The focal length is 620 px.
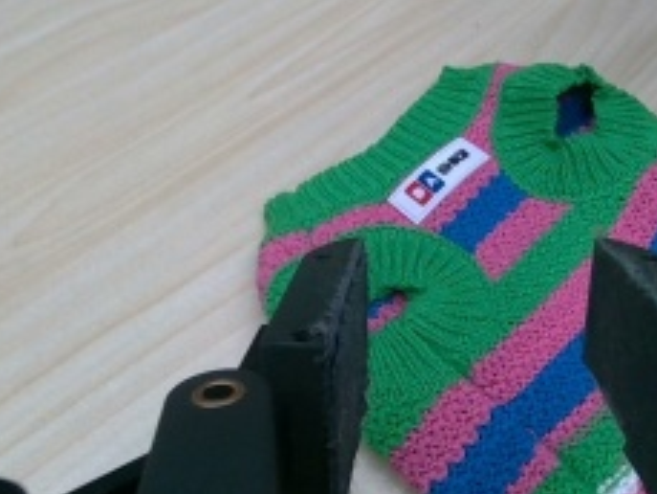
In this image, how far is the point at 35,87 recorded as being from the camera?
273mm

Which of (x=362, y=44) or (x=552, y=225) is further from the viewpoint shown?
(x=362, y=44)

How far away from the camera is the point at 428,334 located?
0.176m

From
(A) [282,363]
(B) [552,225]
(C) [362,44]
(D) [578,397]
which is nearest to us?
(A) [282,363]

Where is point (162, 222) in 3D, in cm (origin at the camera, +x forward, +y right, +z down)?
(22.5, -5.6, -0.8)

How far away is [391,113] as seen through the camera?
246 millimetres

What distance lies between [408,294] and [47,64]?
190 mm

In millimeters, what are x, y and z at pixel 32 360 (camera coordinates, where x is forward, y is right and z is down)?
(200, -87, 34)

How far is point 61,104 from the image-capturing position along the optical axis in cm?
26.5

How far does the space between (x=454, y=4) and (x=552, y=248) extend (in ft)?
0.476

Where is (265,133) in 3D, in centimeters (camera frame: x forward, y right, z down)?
(24.6, -2.3, -4.3)

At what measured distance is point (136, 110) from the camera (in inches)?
10.23

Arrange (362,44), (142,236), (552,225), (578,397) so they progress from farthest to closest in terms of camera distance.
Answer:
(362,44) > (142,236) > (552,225) > (578,397)

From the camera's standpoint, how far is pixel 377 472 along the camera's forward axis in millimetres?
169

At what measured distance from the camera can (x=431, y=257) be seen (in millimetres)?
197

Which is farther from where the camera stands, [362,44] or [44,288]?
[362,44]

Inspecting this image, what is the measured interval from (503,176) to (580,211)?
2.9cm

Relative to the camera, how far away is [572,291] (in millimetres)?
182

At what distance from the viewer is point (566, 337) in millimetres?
172

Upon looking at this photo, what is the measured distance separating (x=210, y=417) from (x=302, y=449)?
1.4 centimetres

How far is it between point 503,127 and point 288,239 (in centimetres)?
9.0

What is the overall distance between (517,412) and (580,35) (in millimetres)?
182
